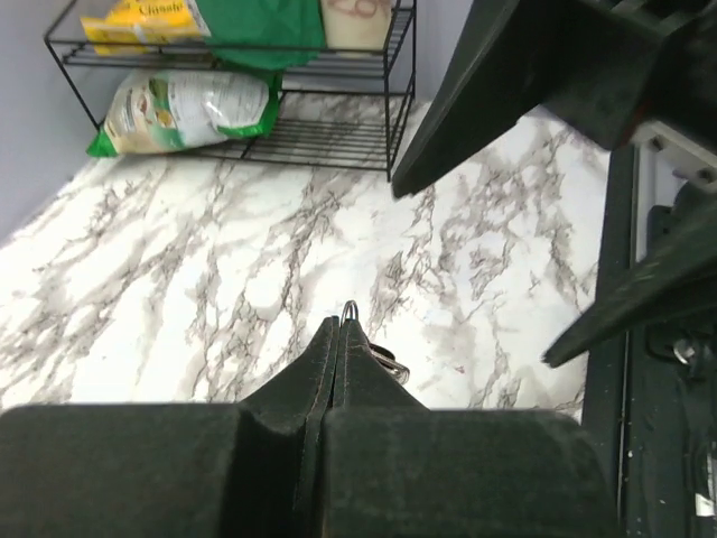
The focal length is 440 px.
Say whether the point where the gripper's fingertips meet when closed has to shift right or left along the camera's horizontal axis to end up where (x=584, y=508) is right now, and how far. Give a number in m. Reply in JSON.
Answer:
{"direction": "right", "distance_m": 0.022}

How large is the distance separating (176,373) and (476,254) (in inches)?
13.36

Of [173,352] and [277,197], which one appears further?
[277,197]

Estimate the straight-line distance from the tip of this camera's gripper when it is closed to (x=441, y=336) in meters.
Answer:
0.300

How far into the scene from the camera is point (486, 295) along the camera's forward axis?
1.501ft

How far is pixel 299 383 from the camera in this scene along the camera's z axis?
91mm

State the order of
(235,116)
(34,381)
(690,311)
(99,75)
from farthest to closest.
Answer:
(99,75)
(235,116)
(34,381)
(690,311)

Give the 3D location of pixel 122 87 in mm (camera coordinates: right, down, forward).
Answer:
(-325, -253, 590)

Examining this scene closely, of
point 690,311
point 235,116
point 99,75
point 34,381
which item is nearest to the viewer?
point 690,311

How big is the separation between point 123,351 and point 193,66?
33.9 centimetres

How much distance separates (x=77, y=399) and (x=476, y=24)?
0.470 metres

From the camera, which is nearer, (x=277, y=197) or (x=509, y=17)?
(x=509, y=17)

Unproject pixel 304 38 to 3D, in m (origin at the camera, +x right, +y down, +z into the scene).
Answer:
(-0.062, -0.256, 0.474)

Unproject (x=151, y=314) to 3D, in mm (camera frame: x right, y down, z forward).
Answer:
(-230, 44, 479)

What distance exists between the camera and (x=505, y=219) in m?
0.519

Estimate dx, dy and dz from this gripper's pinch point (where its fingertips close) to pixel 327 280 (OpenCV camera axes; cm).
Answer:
(-3.1, -1.2, 33.7)

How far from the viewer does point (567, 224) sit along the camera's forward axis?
50.7cm

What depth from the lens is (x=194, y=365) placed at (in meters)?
0.436

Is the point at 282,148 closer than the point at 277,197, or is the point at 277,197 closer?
the point at 277,197

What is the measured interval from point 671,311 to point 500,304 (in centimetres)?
32.0

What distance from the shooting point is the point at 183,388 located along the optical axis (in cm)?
42.3

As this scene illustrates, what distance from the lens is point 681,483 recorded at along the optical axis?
34.0cm

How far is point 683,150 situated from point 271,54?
1.450 feet

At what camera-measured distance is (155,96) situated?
56.9 cm

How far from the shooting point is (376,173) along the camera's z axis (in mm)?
585

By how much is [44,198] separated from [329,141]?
0.410 meters

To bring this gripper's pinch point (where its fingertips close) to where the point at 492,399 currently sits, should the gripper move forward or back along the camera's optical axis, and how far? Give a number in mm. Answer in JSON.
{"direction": "forward", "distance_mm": 243}
